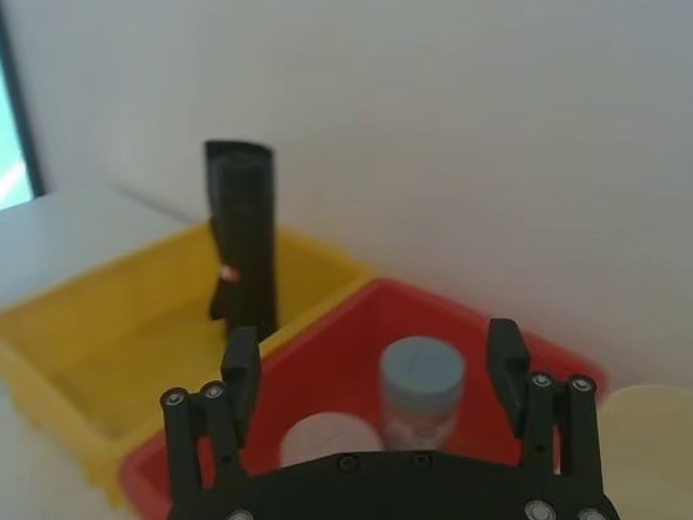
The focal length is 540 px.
From the camera, how far is the spot at (333, 393), in centimeters? Leave out the unit.
Answer: 40.3
Would the spot at (210, 497) be farther from the viewpoint than the spot at (47, 279)?
Answer: nope
From the camera, how far is the spot at (445, 472), in centimeters? Leave out the unit.
Answer: 11.2
depth from camera for the spot at (323, 262)
In centimeters, please. Leave out the unit.
Answer: 44.9
Find the distance between the spot at (259, 230) and the camera. In centimeters, please. Leave out the unit.
Answer: 39.0
Depth reading at the spot at (506, 184), in centimeters? Leave out the unit.
Answer: 38.1
